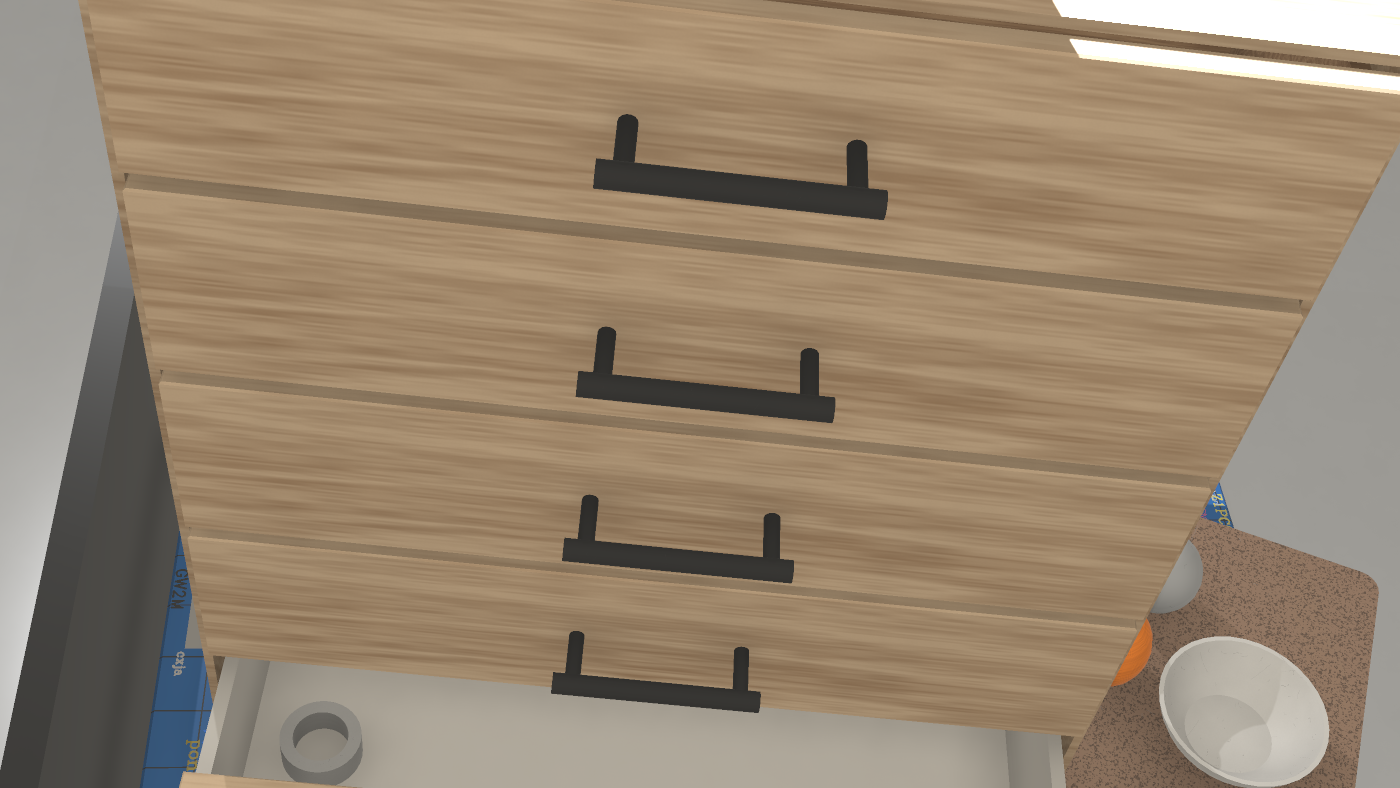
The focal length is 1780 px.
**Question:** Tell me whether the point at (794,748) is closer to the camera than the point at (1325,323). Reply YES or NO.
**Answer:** YES

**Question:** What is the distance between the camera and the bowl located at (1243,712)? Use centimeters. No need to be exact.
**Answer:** 115

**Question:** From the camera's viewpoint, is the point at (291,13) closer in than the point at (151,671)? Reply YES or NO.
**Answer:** YES

